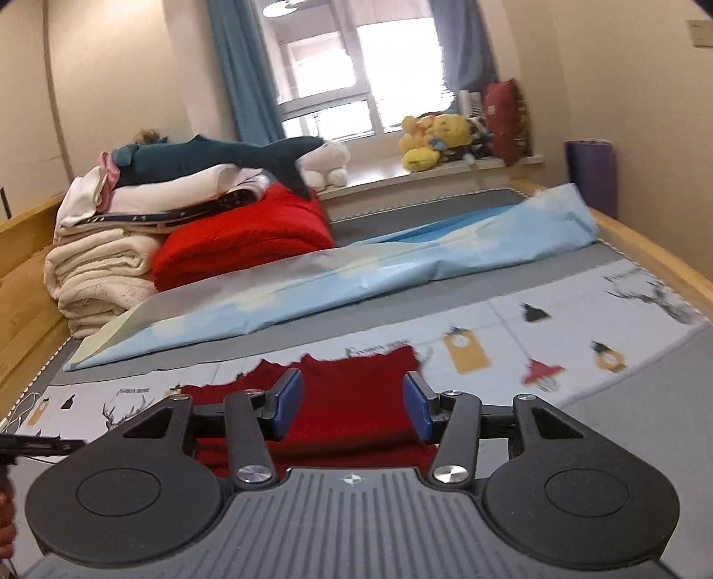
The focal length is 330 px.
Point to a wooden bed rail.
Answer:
(646, 250)

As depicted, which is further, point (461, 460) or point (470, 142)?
point (470, 142)

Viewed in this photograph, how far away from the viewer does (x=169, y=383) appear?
689 millimetres

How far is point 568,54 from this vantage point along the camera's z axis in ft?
3.019

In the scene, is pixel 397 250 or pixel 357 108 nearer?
pixel 397 250

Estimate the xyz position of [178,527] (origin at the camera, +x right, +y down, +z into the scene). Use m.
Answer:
(-0.029, 0.037, 0.039)

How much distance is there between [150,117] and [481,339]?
1.565 m

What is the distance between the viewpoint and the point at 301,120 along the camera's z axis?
1977 mm

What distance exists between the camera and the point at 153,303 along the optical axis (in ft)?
2.925

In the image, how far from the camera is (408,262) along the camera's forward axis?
0.834m

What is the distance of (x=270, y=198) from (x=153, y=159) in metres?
0.495

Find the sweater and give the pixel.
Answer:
(352, 401)

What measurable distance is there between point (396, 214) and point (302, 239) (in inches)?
20.64

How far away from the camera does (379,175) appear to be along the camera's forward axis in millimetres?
1370

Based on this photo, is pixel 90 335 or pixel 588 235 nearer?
pixel 588 235

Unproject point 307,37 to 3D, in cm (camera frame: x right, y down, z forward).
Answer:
(-31.0, -175.5, 170.1)

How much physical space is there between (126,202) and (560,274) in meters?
1.340

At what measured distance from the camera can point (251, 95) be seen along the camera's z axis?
63.44 inches

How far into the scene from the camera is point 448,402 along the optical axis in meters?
0.095
